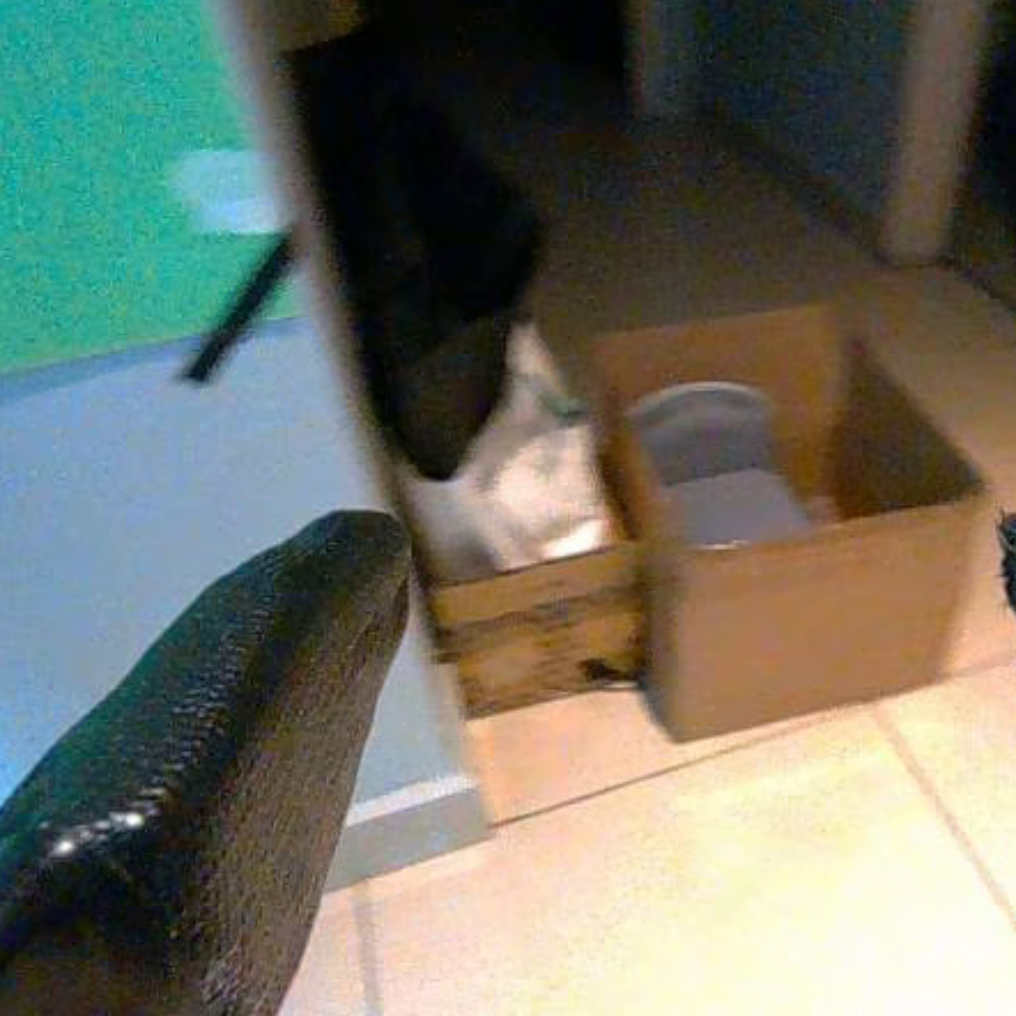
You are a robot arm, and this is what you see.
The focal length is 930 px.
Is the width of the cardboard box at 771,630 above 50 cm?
no
